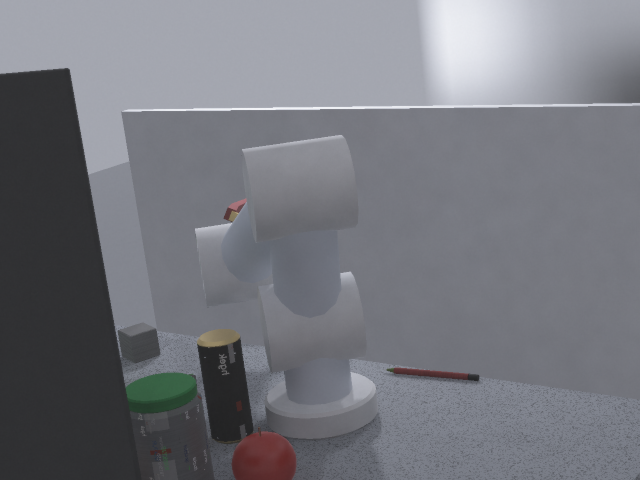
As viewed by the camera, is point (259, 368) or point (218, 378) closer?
point (218, 378)

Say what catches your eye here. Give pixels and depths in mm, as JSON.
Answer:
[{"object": "pen", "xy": [434, 374], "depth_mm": 1506}, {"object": "jar", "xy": [169, 428], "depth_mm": 1214}]

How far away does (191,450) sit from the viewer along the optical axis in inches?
48.49

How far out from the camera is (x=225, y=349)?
1350 millimetres

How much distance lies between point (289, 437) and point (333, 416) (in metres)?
0.07

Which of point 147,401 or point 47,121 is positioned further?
point 147,401

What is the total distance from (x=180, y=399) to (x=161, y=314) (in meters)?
1.14

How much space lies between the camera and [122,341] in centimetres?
171.3

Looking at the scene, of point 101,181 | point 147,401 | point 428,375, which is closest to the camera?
point 147,401

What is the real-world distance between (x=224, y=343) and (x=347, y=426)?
0.591 ft

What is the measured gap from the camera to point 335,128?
195.4cm

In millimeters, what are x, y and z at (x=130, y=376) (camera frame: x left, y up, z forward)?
(277, -199, 1647)

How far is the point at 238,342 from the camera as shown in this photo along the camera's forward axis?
1.36 meters

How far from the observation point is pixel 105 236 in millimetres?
5643

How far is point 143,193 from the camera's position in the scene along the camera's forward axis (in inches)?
89.36

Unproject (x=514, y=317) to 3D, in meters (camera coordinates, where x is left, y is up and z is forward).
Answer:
(-0.320, -0.128, 1.855)

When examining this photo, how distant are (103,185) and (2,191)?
6165 mm

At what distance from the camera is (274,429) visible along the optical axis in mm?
1394
